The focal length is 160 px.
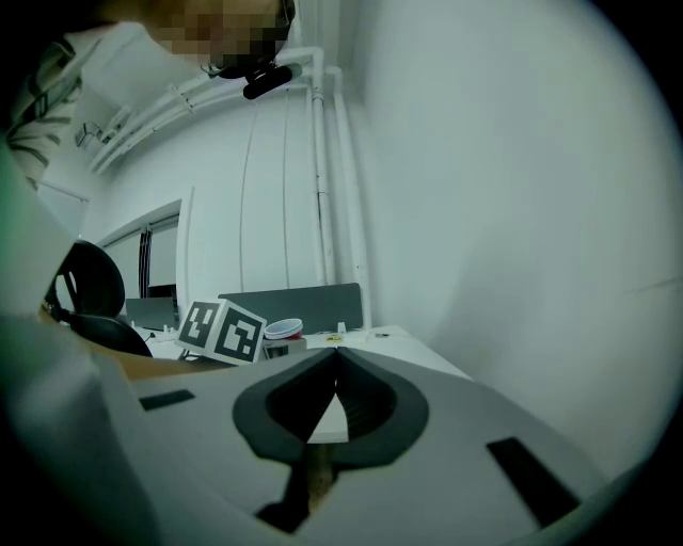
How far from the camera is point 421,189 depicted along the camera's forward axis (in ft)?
2.076

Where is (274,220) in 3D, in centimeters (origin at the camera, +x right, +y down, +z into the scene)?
(-42.5, -32.2, 95.0)

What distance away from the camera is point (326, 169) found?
93.5 cm

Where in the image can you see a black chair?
(91,289)

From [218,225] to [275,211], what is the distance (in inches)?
16.92

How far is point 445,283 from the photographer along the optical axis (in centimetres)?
55.9

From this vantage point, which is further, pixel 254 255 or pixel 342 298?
pixel 254 255

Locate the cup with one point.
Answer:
(283,330)

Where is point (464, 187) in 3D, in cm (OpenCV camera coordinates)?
(37.8, -26.0, 39.5)

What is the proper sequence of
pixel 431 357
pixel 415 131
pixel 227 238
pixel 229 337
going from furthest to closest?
pixel 227 238 > pixel 415 131 > pixel 431 357 > pixel 229 337

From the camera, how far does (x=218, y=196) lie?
933 millimetres

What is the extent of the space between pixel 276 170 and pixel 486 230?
1.201m

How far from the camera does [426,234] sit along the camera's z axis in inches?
25.66

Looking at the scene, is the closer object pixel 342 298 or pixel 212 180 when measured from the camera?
pixel 342 298

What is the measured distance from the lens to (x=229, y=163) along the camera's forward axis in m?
0.948

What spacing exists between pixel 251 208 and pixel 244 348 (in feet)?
3.465

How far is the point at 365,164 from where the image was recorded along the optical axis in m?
1.009

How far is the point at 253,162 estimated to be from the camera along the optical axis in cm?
95.9

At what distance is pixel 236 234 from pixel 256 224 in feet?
0.505
